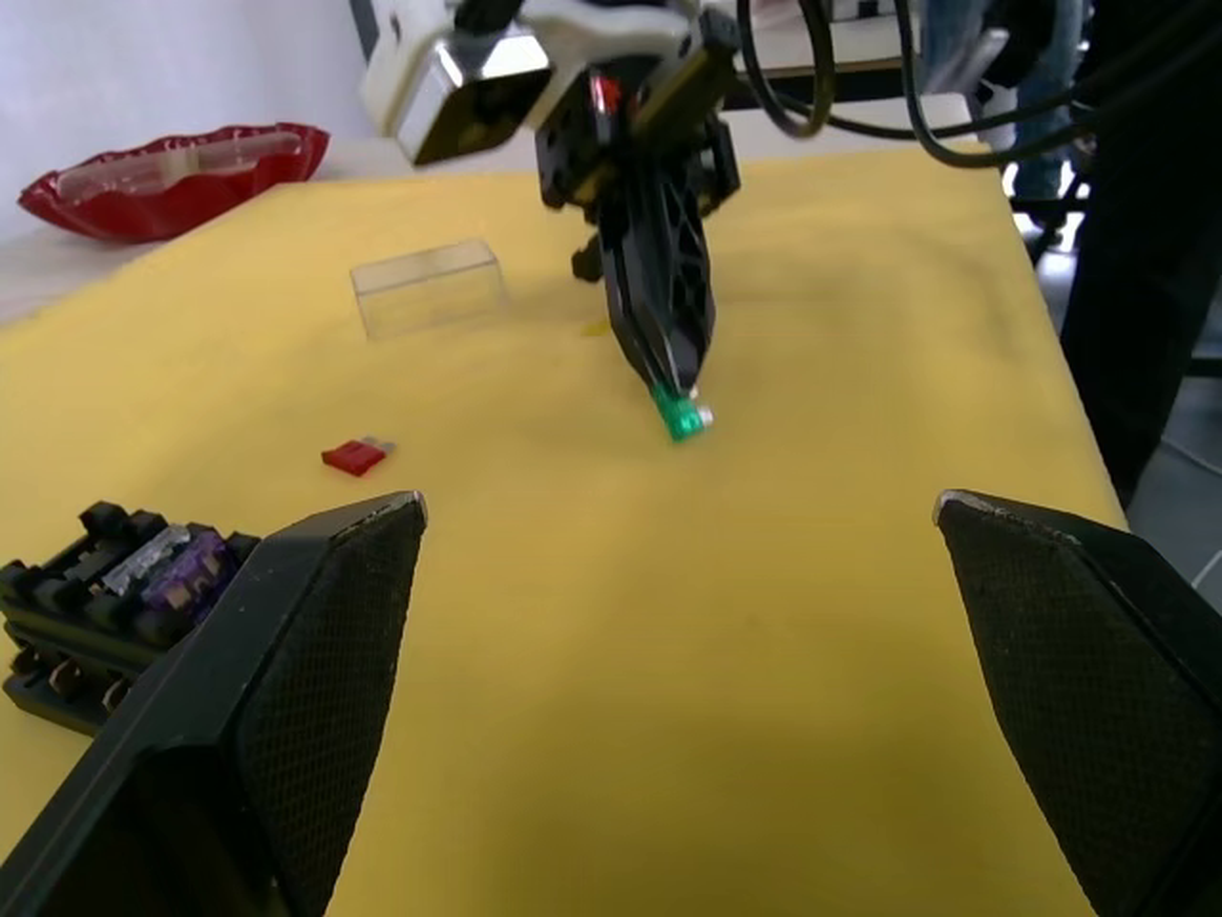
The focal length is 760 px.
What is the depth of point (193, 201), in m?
0.584
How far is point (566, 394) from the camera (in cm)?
26.8
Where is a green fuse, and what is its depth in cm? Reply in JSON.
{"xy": [684, 419], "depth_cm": 23.7}
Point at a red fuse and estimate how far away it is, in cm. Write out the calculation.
Pixel: (354, 457)
Opposite edges: (333, 466), (390, 443)
Size in pixels = √((390 − 333)² + (466 − 443)²) = 61 px
Real size ≈ 2.0 cm
Distance = focal length × real size ÷ size in pixels = 760 × 2.0 ÷ 61 = 24.9 cm
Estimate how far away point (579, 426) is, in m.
0.247
